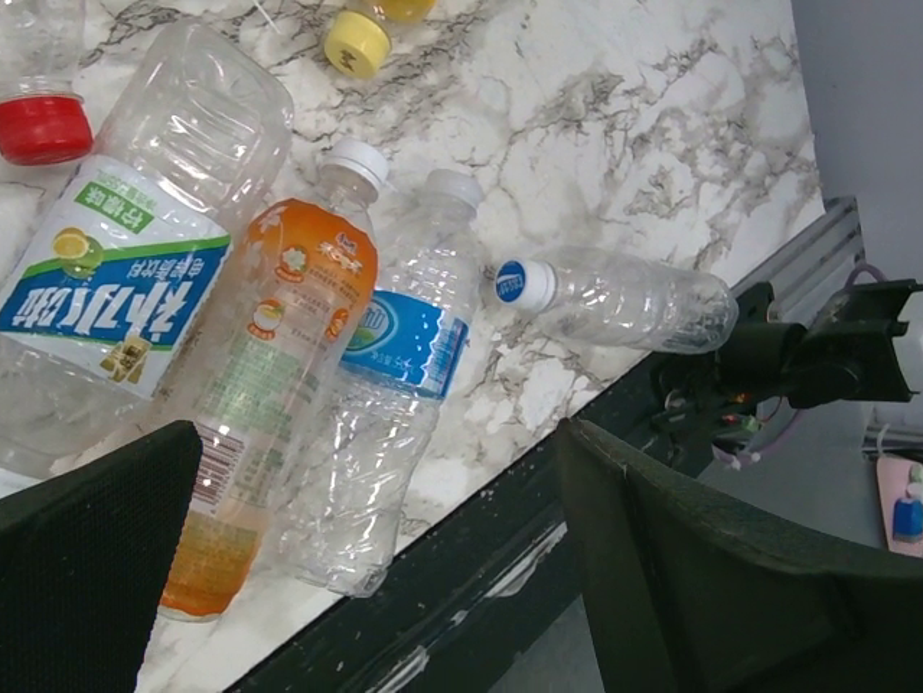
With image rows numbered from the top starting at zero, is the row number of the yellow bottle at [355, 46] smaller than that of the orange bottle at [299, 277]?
Yes.

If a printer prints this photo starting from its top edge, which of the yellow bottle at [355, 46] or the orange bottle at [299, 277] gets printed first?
The yellow bottle.

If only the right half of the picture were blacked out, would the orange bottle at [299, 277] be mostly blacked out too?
No.

